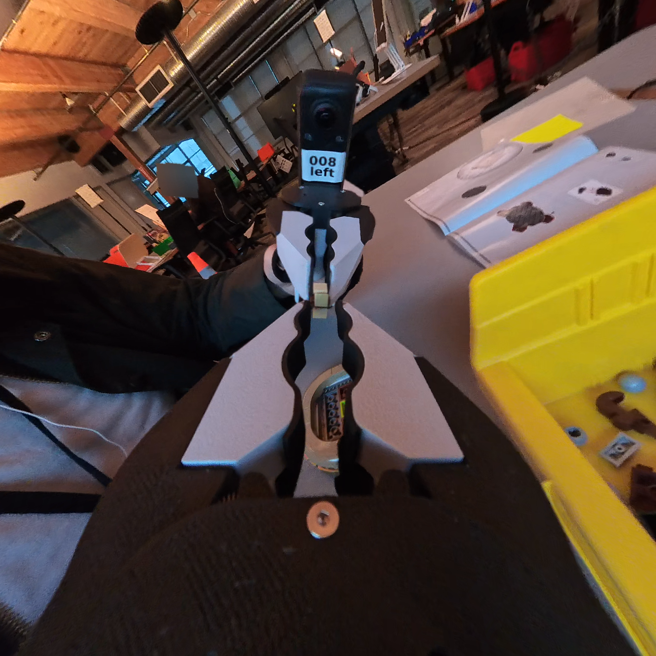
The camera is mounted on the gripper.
| the open instruction booklet at 515,199 camera depth | 322 mm |
| point 133,424 camera depth | 313 mm |
| the yellow bin at 554,301 camera depth | 130 mm |
| point 182,473 camera depth | 61 mm |
